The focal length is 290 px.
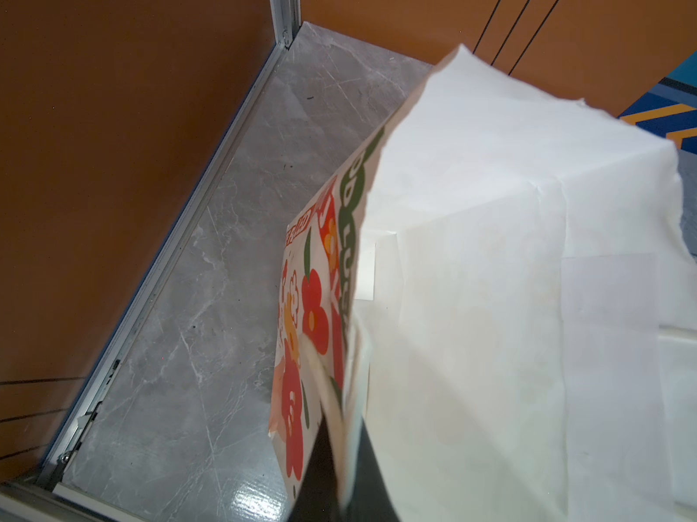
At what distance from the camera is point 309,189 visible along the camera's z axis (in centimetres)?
43.1

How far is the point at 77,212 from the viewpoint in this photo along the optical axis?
11.13 inches

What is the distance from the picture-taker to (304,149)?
1.477ft

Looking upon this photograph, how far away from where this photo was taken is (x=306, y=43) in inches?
20.27

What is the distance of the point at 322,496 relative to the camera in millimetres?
62

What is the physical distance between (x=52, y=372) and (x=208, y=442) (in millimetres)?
184

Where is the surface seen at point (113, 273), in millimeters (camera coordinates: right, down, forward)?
(-284, 14, 348)

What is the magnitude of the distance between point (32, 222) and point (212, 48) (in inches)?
11.45

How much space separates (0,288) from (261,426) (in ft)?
0.87

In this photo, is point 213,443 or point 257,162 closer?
point 213,443

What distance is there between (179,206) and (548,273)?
44.5 cm

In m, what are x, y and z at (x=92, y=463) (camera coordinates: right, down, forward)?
(-0.275, 0.204, 0.313)

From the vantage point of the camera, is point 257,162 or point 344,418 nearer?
point 344,418

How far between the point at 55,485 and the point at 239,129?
1.524ft

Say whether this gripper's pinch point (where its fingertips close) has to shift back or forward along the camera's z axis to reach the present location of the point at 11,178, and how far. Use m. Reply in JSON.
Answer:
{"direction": "forward", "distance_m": 0.127}

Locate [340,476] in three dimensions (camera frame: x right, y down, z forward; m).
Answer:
(-0.002, 0.046, 0.067)

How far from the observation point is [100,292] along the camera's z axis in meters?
0.34

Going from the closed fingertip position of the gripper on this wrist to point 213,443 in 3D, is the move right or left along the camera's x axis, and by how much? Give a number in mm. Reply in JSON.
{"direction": "left", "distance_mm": 149}

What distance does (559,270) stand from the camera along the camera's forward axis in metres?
0.18

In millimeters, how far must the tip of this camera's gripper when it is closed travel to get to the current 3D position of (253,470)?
302

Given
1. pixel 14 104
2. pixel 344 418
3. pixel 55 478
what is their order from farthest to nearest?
pixel 55 478, pixel 14 104, pixel 344 418

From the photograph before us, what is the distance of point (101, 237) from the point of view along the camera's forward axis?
316mm

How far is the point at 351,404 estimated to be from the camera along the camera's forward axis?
0.08 metres

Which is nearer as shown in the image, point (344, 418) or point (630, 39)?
point (344, 418)

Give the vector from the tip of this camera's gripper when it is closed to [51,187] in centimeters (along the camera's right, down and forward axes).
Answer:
(-25.9, -11.0, 15.6)

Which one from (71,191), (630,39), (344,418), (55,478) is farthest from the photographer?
(630,39)

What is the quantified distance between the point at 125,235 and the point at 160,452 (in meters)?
0.23
